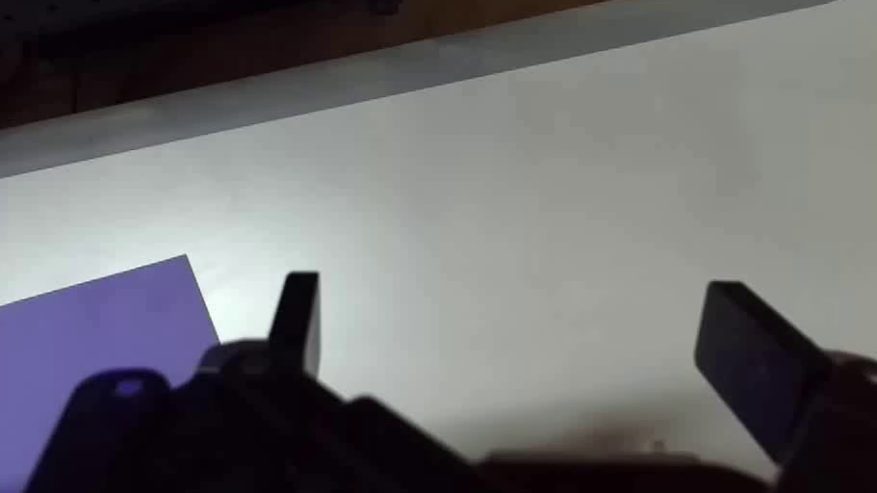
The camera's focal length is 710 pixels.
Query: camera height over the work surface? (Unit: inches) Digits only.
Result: 21.1
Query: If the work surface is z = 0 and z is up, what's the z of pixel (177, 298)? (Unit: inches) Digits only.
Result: 0.0
